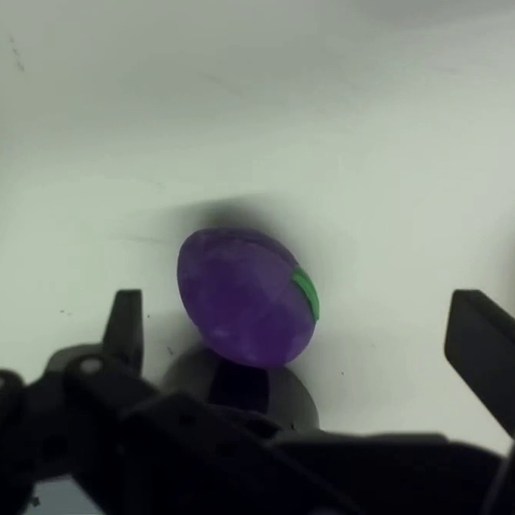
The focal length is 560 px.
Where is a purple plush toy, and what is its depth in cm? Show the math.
Pixel: (245, 285)
Edge pixels: (208, 229), (288, 361)
Apparent size = √((288 - 208)² + (361 - 229)²) = 154 px
Actual size ≈ 8.4 cm
Distance = focal length × actual size / apparent size = 560 × 8.4 / 154 = 30.5 cm
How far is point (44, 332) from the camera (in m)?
0.394
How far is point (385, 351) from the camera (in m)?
0.357
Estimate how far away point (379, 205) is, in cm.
33.3
